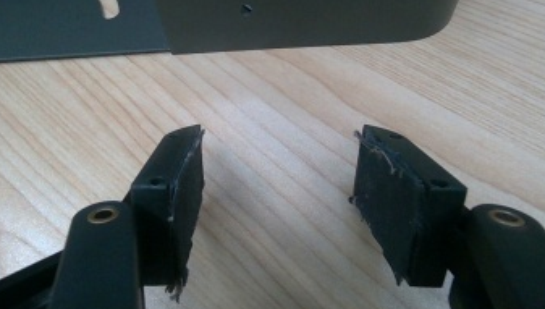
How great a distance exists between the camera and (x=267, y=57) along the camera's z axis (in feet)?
0.459

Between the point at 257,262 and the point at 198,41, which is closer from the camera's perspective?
the point at 257,262

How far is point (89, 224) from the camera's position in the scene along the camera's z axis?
0.202 feet

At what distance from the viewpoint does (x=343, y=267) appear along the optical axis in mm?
102

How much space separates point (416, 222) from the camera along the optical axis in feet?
0.219

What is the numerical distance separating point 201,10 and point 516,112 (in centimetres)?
11.5

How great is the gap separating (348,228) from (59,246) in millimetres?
88

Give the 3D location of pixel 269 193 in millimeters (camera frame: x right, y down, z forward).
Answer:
(-1, 12, 112)

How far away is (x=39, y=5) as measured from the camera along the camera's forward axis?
157mm

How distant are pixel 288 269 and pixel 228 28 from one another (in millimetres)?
88

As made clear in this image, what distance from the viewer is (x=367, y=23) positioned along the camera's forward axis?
5.28 inches

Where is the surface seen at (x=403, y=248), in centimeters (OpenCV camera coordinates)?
(2.5, 1.8, 7.1)

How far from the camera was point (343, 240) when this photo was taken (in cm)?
10.5

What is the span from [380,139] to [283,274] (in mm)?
46

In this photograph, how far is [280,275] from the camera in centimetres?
10.1

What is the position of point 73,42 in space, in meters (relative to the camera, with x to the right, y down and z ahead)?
(-0.087, -0.049, 0.145)

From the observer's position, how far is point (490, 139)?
0.121 metres

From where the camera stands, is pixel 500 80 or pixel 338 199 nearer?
pixel 338 199

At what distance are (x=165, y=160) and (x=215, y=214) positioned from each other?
3.8 centimetres

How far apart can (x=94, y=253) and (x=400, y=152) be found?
2.45 inches

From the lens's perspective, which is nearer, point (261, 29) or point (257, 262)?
point (257, 262)
